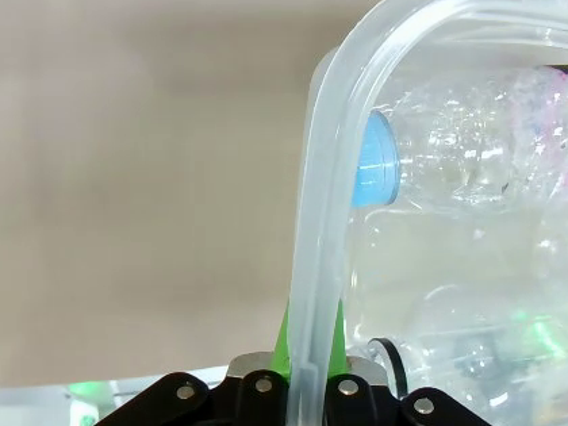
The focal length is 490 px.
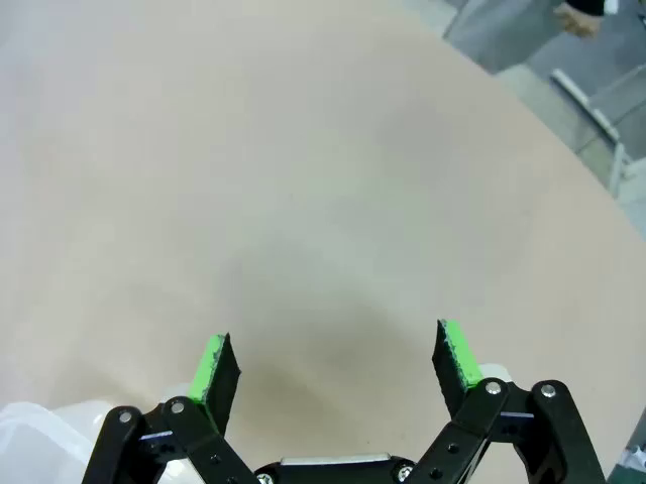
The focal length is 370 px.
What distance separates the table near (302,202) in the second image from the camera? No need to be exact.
The table near (302,202) in the second image lies at roughly 25 cm from the camera.

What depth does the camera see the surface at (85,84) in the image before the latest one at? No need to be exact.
Judging by eye, the surface at (85,84) in the image before the latest one is 32 cm from the camera.

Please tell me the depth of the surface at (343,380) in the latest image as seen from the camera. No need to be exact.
Seen from the camera, the surface at (343,380) in the latest image lies at a depth of 24 cm.

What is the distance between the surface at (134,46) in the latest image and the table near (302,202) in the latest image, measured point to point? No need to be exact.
Straight-line distance, the surface at (134,46) in the latest image to the table near (302,202) in the latest image: 20 cm.

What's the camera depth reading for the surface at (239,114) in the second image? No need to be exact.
Along the camera's viewing axis, the surface at (239,114) in the second image is 25 cm out.

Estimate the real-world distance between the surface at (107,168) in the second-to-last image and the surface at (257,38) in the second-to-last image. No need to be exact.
Taking depth into account, the surface at (107,168) in the second-to-last image and the surface at (257,38) in the second-to-last image are 14 cm apart.

